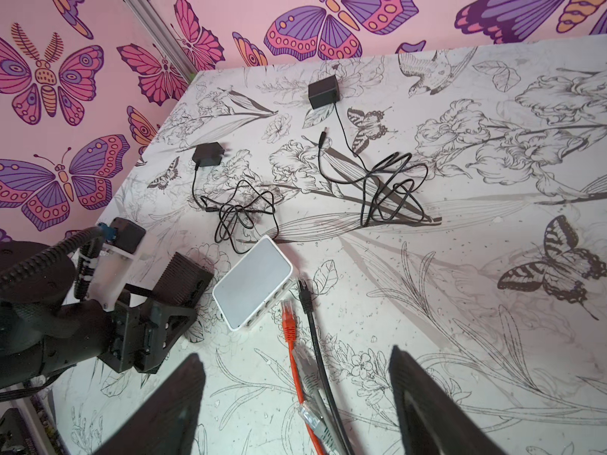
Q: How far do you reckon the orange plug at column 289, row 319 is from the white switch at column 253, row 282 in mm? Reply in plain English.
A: The Euclidean distance from the orange plug at column 289, row 319 to the white switch at column 253, row 282 measures 62 mm.
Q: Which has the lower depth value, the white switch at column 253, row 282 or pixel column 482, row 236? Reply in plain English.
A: Looking at the white switch at column 253, row 282 and pixel column 482, row 236, the camera sits closer to pixel column 482, row 236.
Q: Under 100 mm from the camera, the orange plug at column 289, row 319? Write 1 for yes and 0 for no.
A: 0
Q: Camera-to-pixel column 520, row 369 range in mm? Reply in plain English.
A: Measured from the camera, pixel column 520, row 369 is 222 mm away.
